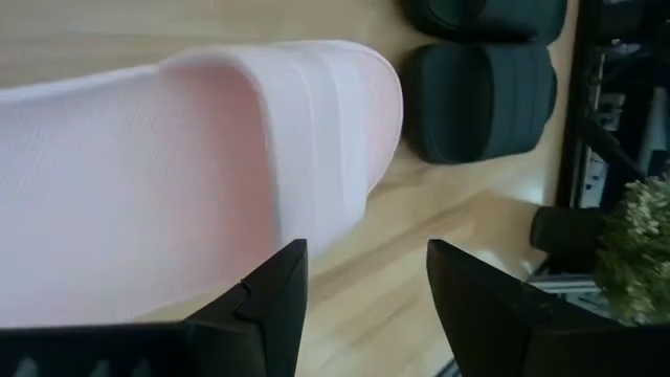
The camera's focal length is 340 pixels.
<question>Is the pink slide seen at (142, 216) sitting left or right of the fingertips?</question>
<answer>Left, that's it.</answer>
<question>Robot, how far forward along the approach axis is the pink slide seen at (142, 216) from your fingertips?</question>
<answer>Close to 30 mm.</answer>
